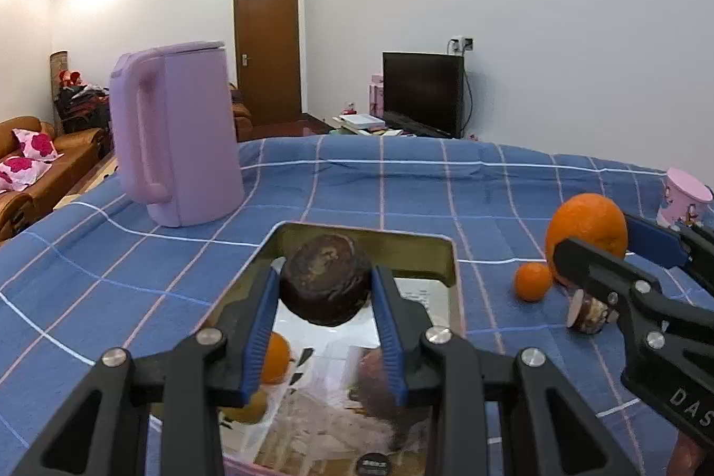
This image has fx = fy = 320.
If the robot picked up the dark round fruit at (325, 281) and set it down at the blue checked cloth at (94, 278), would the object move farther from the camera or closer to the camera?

farther

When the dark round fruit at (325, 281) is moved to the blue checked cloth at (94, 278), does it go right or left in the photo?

left

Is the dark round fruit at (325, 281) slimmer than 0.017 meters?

no

